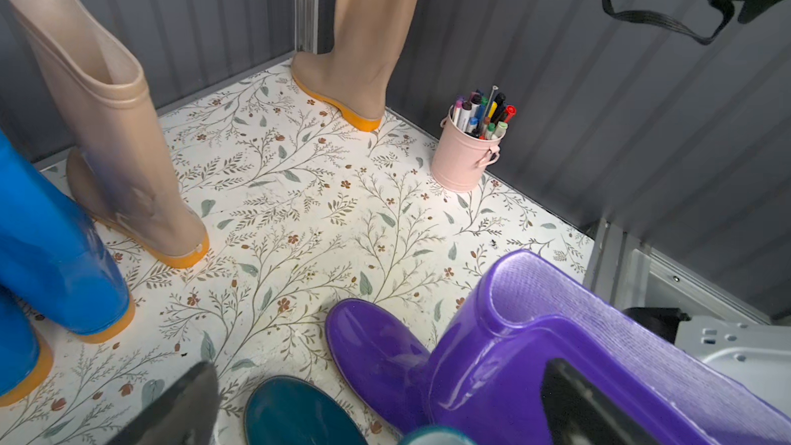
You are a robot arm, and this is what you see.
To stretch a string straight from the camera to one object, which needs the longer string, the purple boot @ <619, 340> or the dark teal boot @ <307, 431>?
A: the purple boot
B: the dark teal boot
B
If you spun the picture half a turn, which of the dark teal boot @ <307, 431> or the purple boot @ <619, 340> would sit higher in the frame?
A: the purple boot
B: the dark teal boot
B
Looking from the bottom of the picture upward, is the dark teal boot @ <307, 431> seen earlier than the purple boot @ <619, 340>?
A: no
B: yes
B
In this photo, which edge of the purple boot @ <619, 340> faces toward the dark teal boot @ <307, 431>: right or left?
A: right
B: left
B
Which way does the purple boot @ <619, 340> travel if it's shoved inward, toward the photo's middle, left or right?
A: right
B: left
B
